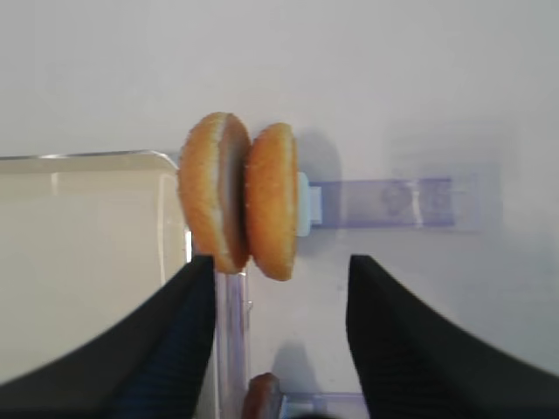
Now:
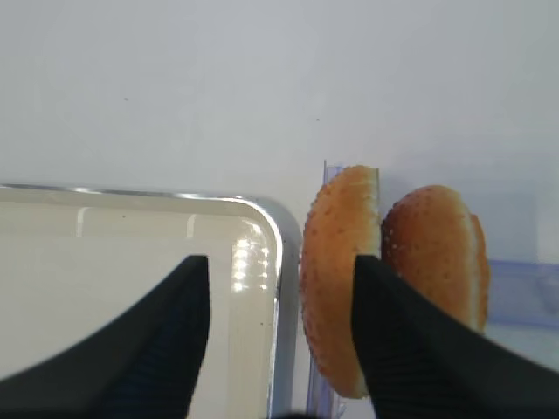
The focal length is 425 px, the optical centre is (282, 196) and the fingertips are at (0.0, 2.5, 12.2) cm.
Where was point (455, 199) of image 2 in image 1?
[283, 129]
